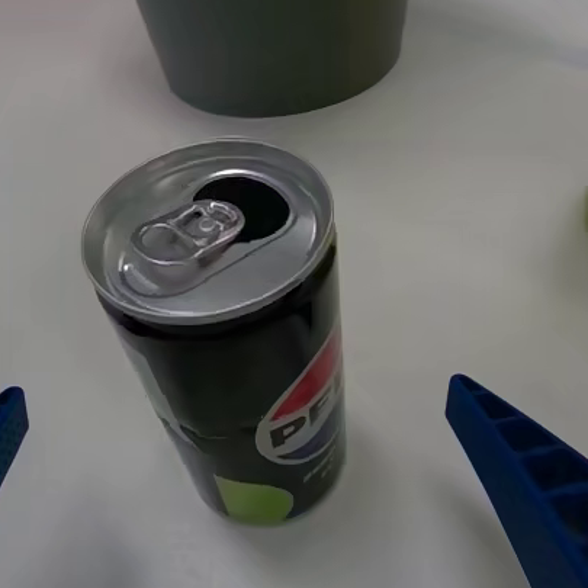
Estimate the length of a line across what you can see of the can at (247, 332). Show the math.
Real size ≈ 4.8 cm
Endpoints: (120, 340), (340, 327)
Size in pixels = √((340 − 120)² + (340 − 327)²) = 220 px
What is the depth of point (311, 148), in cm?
30.1
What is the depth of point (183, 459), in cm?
15.2
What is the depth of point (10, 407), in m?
0.13
